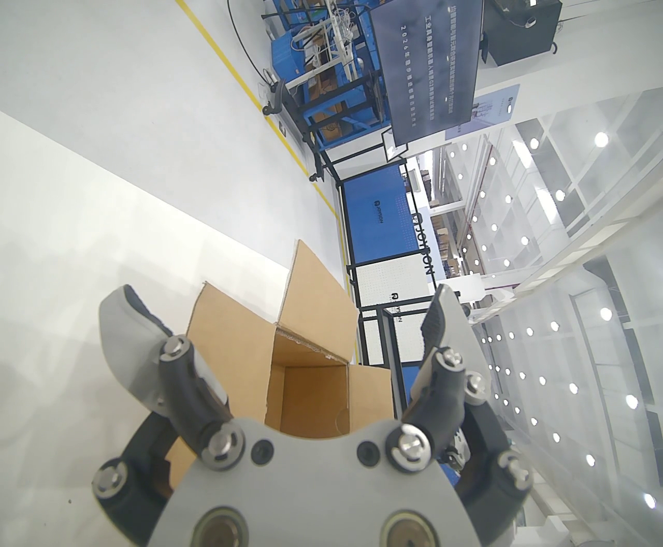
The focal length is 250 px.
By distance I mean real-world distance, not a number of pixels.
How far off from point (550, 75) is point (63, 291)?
407.4 cm

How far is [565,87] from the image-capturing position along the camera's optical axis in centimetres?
242.3

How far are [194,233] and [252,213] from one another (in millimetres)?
1353

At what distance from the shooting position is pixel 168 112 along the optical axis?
3.890 ft

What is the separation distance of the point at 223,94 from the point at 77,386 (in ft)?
6.536

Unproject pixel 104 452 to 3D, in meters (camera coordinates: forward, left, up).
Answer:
(0.239, 0.222, -0.183)

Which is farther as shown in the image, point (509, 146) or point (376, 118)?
point (509, 146)

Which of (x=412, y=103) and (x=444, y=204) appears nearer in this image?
(x=412, y=103)

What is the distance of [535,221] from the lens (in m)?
3.896

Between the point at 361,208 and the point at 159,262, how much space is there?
3.568m

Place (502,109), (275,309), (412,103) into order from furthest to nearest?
(502,109), (412,103), (275,309)

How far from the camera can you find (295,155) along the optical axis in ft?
8.498

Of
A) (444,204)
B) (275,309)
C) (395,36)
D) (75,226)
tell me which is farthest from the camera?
(444,204)

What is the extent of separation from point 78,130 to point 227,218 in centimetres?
73.5

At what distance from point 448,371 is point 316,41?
3.742 m

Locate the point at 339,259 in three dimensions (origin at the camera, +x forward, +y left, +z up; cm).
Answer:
(323.9, -28.5, 24.1)

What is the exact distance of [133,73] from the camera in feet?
3.397

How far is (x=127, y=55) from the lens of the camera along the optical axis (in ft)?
3.326

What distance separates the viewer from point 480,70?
2565 mm

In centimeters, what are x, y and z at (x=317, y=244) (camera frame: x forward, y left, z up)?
(266.9, -0.8, 35.4)

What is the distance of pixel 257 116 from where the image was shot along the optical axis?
2.007 metres

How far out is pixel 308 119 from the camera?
2.770 meters

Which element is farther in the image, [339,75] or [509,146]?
[509,146]
